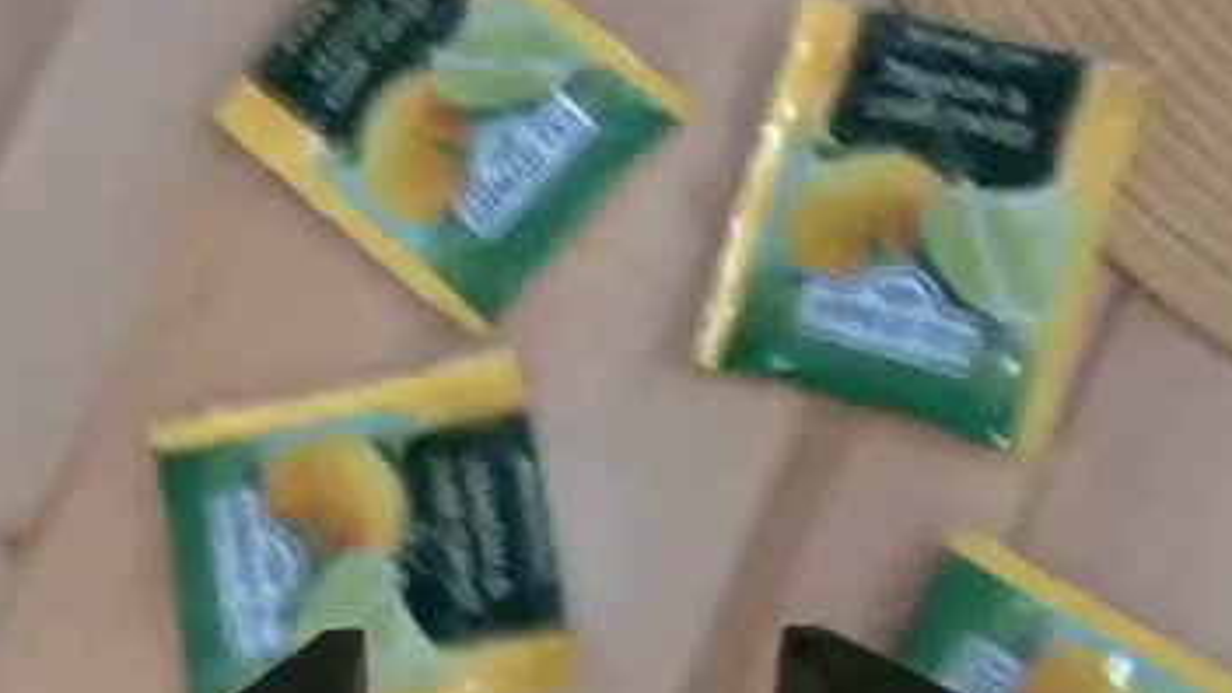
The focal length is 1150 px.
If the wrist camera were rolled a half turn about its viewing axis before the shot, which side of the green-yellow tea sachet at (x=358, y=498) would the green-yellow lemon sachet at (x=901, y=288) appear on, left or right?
Left.
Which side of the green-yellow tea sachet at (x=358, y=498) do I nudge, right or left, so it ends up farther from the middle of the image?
Right.
